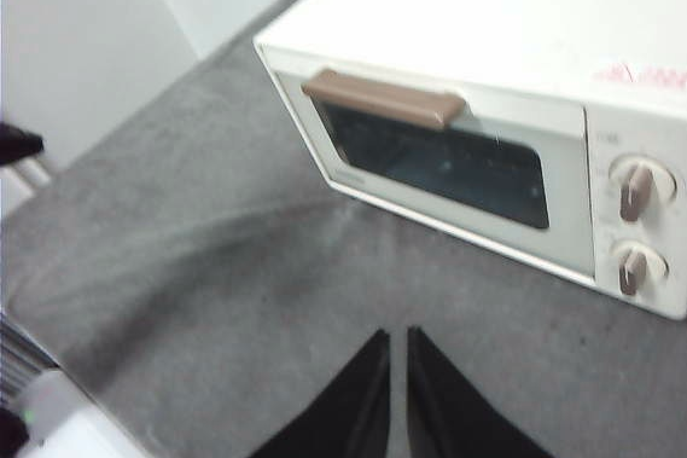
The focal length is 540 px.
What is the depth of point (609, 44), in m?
0.321
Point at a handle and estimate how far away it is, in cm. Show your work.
Position in the image: (425, 109)
Edges: (379, 115), (386, 84)
Apparent size = √((386 - 379)² + (115 - 84)²) = 32 px
True size ≈ 2.3 cm
Depth = focal length × true size / apparent size = 540 × 2.3 / 32 = 38.8 cm
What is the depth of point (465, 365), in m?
0.431
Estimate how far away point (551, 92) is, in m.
0.309
